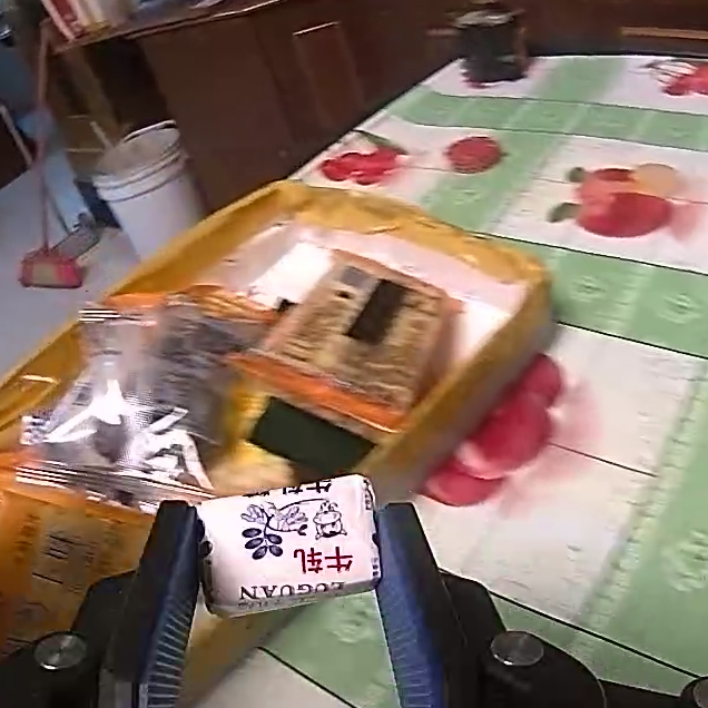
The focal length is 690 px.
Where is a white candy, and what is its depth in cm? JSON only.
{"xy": [285, 544], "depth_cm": 11.7}
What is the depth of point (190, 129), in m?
1.770
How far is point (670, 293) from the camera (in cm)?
29.3
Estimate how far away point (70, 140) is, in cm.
233.1
